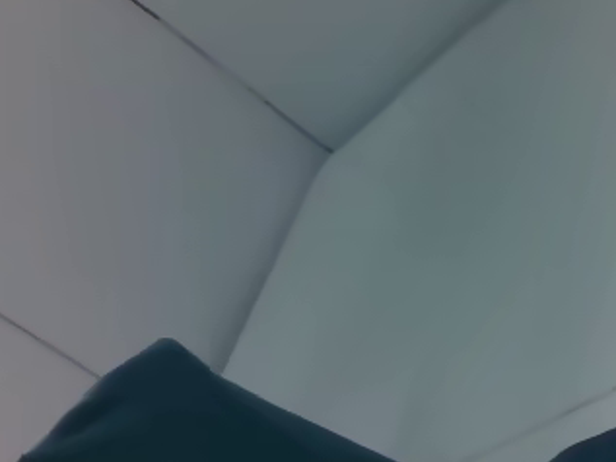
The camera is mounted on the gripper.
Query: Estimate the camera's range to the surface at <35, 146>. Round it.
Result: 115 cm.
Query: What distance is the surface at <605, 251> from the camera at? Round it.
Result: 62 cm.
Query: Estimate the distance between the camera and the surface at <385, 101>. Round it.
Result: 127 cm.
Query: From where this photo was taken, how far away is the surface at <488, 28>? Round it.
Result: 110 cm.
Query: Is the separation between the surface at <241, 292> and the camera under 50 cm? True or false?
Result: False.
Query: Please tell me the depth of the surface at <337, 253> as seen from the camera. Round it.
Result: 107 cm.
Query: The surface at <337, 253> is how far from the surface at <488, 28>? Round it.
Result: 26 cm.
